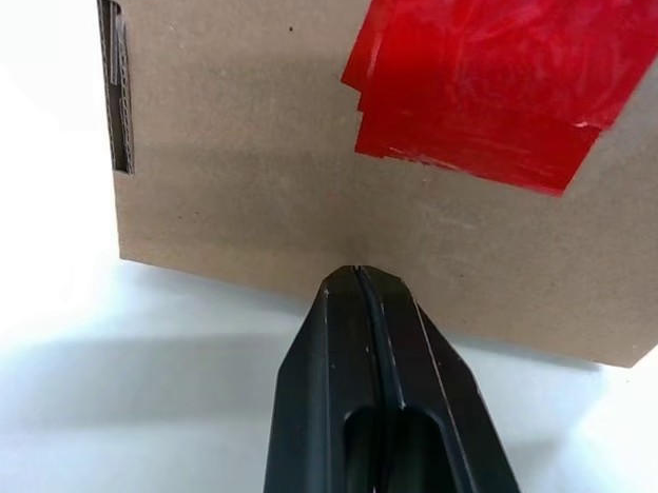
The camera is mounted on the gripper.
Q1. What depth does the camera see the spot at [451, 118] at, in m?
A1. 0.076 meters

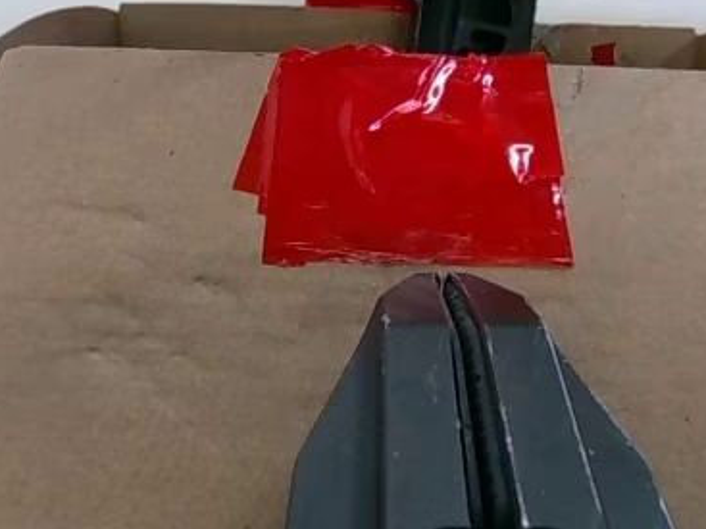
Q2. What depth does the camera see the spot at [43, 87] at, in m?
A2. 0.131 meters

